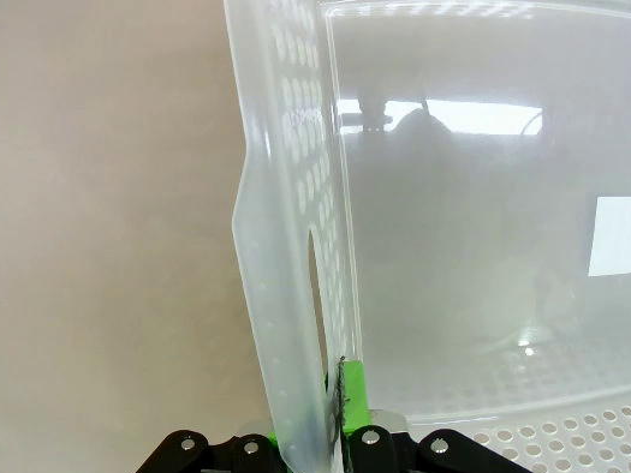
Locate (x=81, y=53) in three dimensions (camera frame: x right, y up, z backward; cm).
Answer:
(-9.9, 7.9, -15.5)

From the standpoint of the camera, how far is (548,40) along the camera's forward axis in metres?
0.14

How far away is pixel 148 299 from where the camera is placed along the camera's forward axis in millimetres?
193

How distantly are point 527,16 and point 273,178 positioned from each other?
4.75 inches

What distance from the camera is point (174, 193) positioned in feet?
0.57

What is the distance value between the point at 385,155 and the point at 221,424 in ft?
0.53

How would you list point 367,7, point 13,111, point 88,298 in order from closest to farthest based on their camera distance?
point 367,7 < point 13,111 < point 88,298

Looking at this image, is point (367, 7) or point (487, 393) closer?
point (367, 7)

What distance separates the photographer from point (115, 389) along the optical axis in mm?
218

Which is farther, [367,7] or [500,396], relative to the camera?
[500,396]

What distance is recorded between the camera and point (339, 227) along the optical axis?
163 millimetres

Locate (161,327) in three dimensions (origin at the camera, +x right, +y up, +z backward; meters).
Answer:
(-0.074, -0.043, -0.198)

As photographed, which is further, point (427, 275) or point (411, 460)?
point (427, 275)

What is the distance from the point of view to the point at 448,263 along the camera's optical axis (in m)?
0.18

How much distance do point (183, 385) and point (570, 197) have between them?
203 millimetres

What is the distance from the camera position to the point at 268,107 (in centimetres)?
8.3

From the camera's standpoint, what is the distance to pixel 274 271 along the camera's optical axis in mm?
89

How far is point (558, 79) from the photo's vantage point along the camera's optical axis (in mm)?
140

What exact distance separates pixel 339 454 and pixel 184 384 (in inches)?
4.82

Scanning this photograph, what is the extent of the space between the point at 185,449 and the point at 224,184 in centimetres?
10.6

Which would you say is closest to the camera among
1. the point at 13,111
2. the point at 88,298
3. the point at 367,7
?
the point at 367,7

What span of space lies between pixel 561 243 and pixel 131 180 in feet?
0.60

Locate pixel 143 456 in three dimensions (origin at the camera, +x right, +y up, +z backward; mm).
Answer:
(-109, -139, -237)
